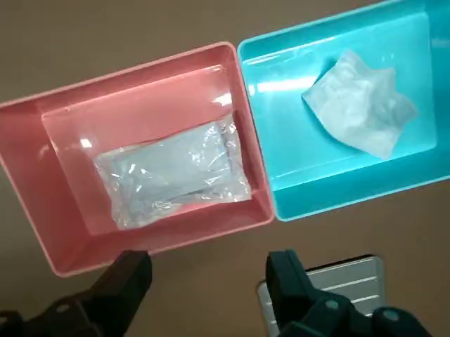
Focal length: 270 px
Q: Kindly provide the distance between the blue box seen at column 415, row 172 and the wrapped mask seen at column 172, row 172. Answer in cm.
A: 36.4
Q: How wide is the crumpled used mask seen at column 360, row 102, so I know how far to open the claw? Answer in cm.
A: 15.6
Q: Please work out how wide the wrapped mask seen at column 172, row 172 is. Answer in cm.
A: 11.3
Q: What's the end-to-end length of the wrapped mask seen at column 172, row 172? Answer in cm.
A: 22.5
